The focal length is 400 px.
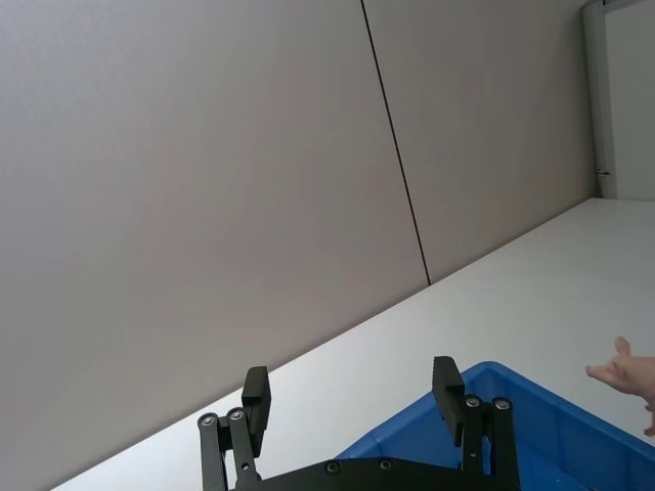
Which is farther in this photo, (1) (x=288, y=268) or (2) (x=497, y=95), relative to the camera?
(2) (x=497, y=95)

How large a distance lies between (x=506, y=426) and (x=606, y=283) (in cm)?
48.7

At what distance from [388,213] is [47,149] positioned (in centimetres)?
43.1

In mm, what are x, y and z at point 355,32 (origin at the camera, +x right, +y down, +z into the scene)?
(35, -280, 541)

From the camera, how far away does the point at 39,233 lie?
41.3cm

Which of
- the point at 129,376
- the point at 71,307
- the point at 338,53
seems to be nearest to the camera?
the point at 71,307

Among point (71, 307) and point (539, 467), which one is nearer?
point (539, 467)

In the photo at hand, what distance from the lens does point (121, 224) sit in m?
0.447

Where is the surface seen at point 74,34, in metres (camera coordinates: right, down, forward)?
(-0.258, -0.207, 0.403)

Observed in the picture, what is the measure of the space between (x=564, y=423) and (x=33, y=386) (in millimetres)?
507

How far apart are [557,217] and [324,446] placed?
0.616m

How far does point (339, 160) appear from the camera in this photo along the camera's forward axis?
22.04 inches

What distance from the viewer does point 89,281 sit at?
0.440 m

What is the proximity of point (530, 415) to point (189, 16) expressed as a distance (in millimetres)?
518

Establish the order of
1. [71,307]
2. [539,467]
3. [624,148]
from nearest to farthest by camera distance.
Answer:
[539,467], [71,307], [624,148]

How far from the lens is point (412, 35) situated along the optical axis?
576mm

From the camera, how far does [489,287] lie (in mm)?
594

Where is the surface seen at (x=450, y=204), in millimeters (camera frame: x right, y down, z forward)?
(199, -58, 661)

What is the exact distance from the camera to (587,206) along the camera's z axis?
0.771 m

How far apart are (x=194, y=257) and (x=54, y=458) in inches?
10.68

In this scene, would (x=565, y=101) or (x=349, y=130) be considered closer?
(x=349, y=130)

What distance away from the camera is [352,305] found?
1.992ft

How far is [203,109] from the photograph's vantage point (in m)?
0.470
